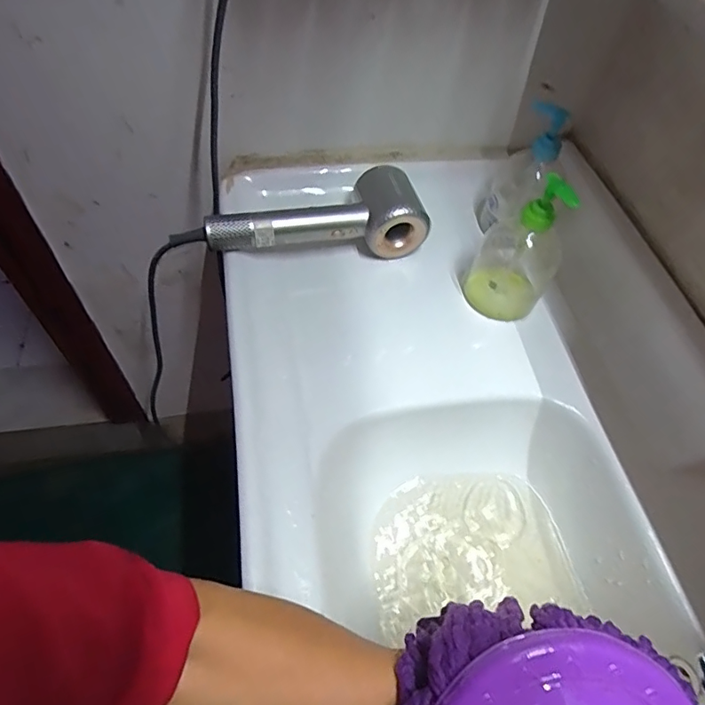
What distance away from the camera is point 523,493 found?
1.888 feet

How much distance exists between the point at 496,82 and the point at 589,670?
0.623 meters

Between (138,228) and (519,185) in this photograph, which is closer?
(519,185)

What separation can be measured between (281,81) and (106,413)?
888 millimetres

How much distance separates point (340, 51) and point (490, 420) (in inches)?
17.05

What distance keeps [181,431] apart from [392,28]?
1.031 metres

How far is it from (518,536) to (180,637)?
40.2 centimetres

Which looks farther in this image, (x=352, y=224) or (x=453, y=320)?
(x=453, y=320)

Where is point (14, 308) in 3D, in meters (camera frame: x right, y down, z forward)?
(-0.927, -0.121, 1.393)

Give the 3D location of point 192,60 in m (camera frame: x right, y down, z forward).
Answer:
(-0.170, -0.310, 0.540)

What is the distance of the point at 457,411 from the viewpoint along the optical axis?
0.533 metres

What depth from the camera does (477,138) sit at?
2.283 ft

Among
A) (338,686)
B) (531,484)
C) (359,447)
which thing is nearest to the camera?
(338,686)

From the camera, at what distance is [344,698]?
29.1 cm

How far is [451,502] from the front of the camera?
568 mm

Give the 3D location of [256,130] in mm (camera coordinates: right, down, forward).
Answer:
(-118, -272, 622)

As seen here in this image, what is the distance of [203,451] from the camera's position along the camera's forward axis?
4.338ft

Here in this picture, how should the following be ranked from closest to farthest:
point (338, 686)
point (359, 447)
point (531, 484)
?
1. point (338, 686)
2. point (359, 447)
3. point (531, 484)

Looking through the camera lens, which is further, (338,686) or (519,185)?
(519,185)

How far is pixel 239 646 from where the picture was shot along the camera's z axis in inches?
11.22

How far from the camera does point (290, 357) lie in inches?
23.48

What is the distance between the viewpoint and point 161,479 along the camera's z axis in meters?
1.341

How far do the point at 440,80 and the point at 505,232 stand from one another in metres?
0.208
